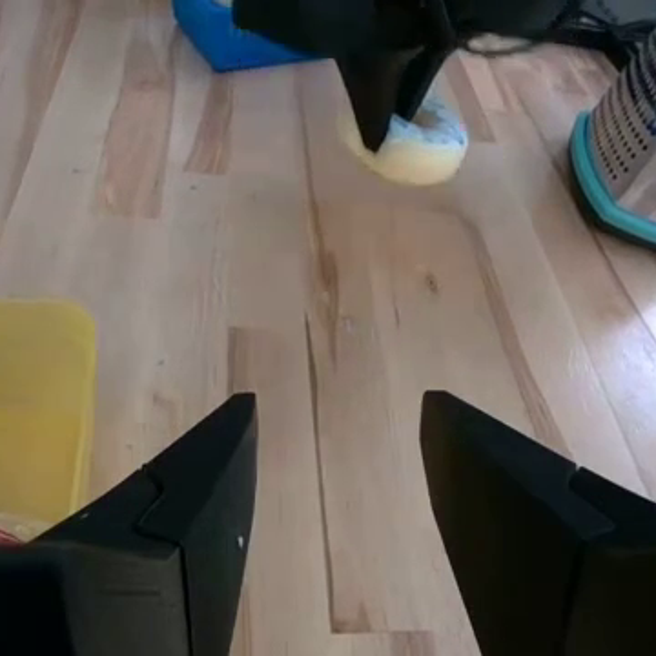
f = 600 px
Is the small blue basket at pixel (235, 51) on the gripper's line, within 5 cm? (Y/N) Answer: N
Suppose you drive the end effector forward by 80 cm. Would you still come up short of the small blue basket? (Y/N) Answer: N
